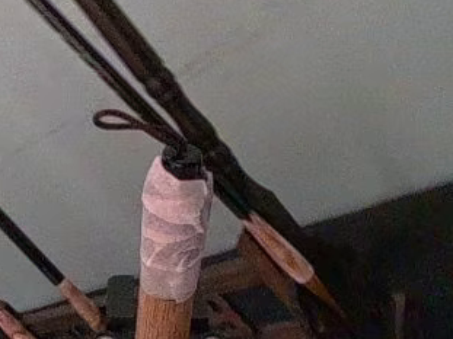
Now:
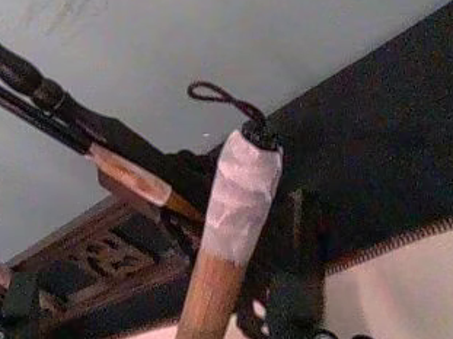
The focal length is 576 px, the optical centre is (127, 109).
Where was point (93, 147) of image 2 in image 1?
[253, 214]
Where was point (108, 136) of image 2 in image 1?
[264, 206]
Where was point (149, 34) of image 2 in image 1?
[258, 110]
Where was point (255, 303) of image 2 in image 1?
out of view
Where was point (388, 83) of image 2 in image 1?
out of view
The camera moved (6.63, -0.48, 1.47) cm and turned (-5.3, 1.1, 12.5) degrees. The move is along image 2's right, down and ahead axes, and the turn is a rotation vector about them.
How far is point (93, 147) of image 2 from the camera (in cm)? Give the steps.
Same point in image 1: (253, 214)
Lens distortion: small
With the camera's turn undone = (253, 214) rotated by (5.3, -1.1, -12.5) degrees = (254, 132)
Shift in x = 254 − 93 = 161 px
Pixels from centre = 254 − 127 = 127 px
Depth = (focal length × move right − pixels from centre × move ahead) / shift = (576 × 6.63 − 127 × 1.47) / 161 = (3818.88 − 186.69) / 161 = 3632.19 / 161 = 22.6 cm
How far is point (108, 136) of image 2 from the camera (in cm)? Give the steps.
Same point in image 1: (264, 206)
Lens distortion: small
With the camera's turn undone = (264, 206) rotated by (5.3, -1.1, -12.5) degrees = (263, 122)
Shift in x = 263 − 108 = 155 px
Pixels from centre = 263 − 127 = 136 px
Depth = (focal length × move right − pixels from centre × move ahead) / shift = (576 × 6.63 − 136 × 1.47) / 155 = (3818.88 − 199.92) / 155 = 3618.96 / 155 = 23.3 cm
